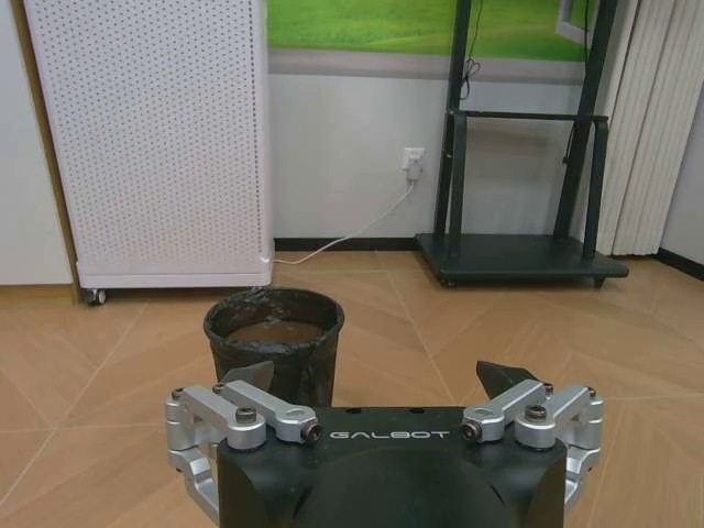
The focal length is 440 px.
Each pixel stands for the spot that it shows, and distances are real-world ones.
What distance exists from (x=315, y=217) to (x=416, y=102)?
0.601m

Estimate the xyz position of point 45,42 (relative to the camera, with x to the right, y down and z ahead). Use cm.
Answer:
(-75.2, -55.5, 104.7)

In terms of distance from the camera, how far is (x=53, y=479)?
722 millimetres

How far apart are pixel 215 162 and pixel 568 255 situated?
4.280 feet

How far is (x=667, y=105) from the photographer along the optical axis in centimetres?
163.5

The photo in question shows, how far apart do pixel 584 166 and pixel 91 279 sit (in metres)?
1.818

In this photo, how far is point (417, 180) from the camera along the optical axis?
5.852 ft

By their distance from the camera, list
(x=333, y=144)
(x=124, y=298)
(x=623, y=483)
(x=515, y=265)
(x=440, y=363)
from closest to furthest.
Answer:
1. (x=623, y=483)
2. (x=440, y=363)
3. (x=124, y=298)
4. (x=515, y=265)
5. (x=333, y=144)

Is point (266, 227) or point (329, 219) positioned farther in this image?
point (329, 219)

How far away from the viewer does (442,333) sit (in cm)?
123.5

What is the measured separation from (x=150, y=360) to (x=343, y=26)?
128.3 cm

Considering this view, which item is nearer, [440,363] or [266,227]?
[440,363]

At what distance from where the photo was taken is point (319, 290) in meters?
1.476

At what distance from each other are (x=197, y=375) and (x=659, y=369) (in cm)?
115.2

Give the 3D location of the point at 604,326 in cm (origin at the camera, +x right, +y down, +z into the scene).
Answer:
(76.1, 17.1, 131.3)

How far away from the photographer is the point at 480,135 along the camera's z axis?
174.9cm

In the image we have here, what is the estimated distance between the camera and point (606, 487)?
2.484 feet

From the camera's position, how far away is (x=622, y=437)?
34.38 inches

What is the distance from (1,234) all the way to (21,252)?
0.065 m

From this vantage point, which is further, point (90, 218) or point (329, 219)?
point (329, 219)

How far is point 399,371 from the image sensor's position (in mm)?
1060

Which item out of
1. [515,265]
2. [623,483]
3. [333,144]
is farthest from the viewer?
[333,144]

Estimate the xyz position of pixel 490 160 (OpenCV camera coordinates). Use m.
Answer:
(0.561, -0.456, 1.792)
